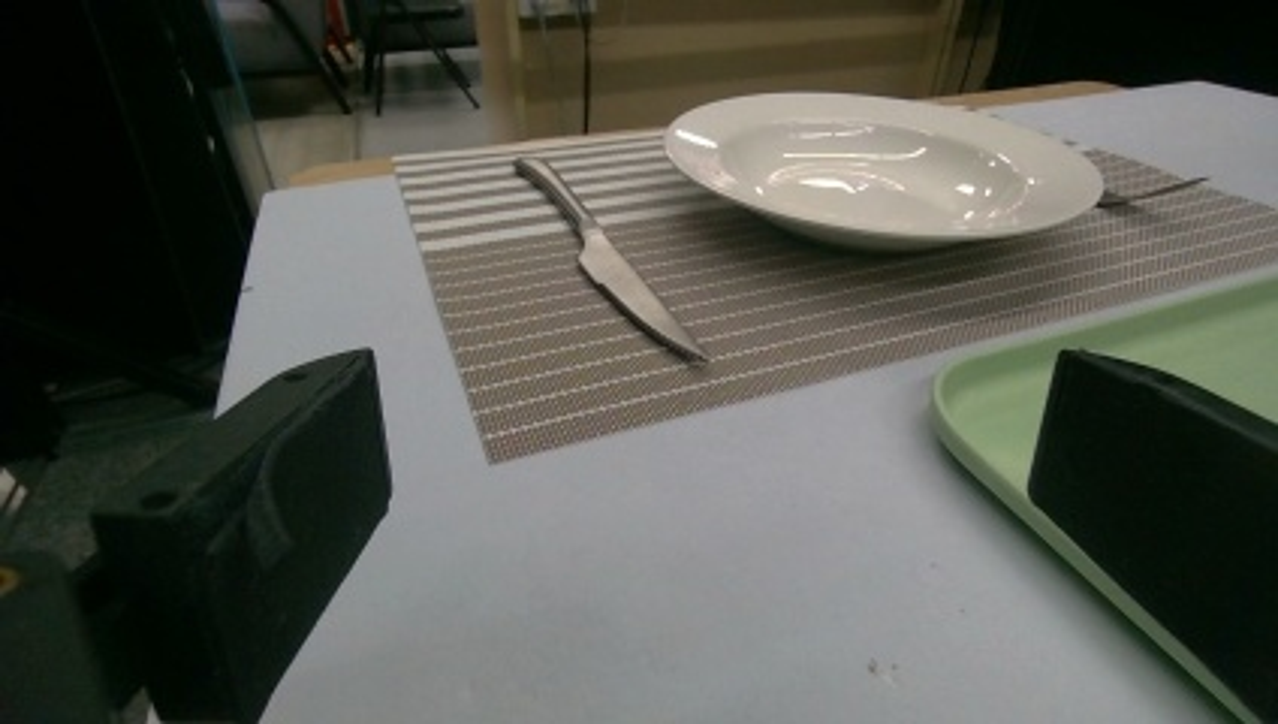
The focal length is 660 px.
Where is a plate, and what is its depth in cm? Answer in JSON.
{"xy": [881, 164], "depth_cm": 39.1}
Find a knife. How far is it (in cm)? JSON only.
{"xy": [610, 257], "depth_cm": 30.5}
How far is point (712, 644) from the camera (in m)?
0.154
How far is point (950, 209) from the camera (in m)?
0.345
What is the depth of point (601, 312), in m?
0.272
